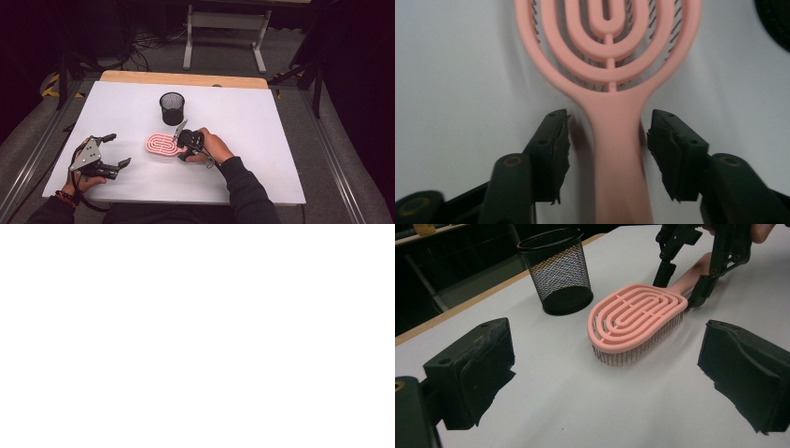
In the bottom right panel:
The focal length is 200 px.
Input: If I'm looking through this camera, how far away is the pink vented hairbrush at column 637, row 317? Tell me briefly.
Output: Roughly 20.8 centimeters from the viewpoint.
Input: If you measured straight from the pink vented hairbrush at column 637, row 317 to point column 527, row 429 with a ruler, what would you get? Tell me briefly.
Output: Looks like 14.4 centimeters.
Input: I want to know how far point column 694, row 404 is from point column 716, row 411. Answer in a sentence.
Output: It's about 1.5 centimeters.
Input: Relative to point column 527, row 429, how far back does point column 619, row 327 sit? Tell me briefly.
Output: Roughly 3.5 centimeters farther from the camera.
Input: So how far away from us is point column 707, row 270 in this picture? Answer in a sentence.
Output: Its depth is about 25.8 centimeters.
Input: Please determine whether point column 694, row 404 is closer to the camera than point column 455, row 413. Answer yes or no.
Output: no
